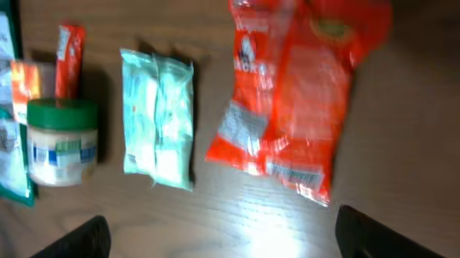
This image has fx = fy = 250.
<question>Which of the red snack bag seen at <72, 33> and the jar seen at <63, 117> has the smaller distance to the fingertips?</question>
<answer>The jar.</answer>
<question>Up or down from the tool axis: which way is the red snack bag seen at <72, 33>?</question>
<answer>Up.</answer>
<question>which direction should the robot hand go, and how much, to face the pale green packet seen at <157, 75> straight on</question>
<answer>2.1 in to the left, 1.1 in up.</answer>
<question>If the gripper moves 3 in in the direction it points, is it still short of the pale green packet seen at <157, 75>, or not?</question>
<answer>Yes.</answer>
